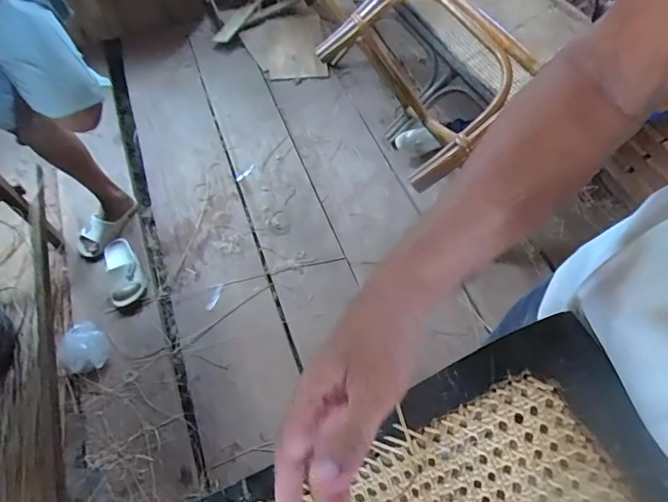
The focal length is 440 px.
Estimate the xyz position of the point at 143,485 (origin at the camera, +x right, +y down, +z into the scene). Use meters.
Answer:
(-0.459, 0.565, 1.054)

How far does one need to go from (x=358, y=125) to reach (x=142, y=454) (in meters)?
1.287

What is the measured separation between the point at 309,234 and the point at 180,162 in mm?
570

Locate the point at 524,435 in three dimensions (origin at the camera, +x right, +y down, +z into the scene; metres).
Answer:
(0.138, 0.133, 0.315)

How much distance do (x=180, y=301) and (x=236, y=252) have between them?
227 millimetres

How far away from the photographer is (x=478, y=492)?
32.1 centimetres

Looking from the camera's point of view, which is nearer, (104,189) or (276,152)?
(104,189)

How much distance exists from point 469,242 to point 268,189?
1.263 meters

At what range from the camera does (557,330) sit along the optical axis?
34.8 cm

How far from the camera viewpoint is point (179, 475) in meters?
1.067

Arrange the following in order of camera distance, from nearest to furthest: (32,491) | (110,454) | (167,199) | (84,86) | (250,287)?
(84,86)
(32,491)
(110,454)
(250,287)
(167,199)

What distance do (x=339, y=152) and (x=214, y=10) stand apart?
1041mm

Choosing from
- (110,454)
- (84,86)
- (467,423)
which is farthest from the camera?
(110,454)

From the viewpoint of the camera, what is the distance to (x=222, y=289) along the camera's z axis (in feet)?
4.391

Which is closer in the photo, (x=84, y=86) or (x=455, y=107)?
(x=84, y=86)

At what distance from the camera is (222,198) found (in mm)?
1497

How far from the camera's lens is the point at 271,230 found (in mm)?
1446

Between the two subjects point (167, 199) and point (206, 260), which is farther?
point (167, 199)

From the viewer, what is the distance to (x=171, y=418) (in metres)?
1.147

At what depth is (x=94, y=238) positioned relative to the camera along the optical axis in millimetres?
1386

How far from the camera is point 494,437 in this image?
0.323 metres

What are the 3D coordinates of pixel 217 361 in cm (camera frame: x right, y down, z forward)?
(-32.8, 31.1, 123.4)

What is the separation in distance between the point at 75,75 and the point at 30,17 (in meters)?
0.105
